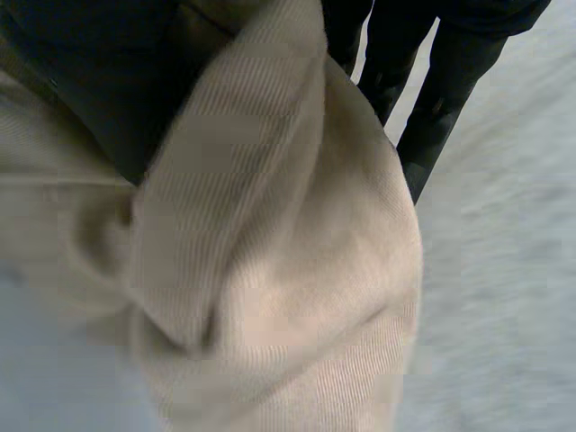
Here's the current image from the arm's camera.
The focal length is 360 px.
What depth would a depth sensor at the camera report for the surface at [517, 94]? Measure in millimeters. Tell me briefly.
=> Depth: 571 millimetres.
What depth would a depth sensor at the camera report for the surface at [522, 130]? Measure in millimeters. Tell me briefly.
=> Depth: 553 millimetres.
What depth would a depth sensor at the camera report for the surface at [485, 233]? Measure in millimeters. Tell me briefly.
=> Depth: 528 millimetres.
What depth would a depth sensor at the camera report for the surface at [538, 69]? Measure in millimeters. Tell me briefly.
=> Depth: 571 millimetres.
What depth would a depth sensor at the camera report for the surface at [431, 228]? Measure in millimeters. Tell me briefly.
=> Depth: 556 millimetres.
What depth would a depth sensor at the camera report for the surface at [544, 130]? Measure in millimeters. Tell me briefly.
=> Depth: 542 millimetres.
Give me the range from the camera to the surface at [452, 368]. Measure in millimeters. Answer in a sentence.
=> The camera is 493 millimetres from the surface at [452, 368].
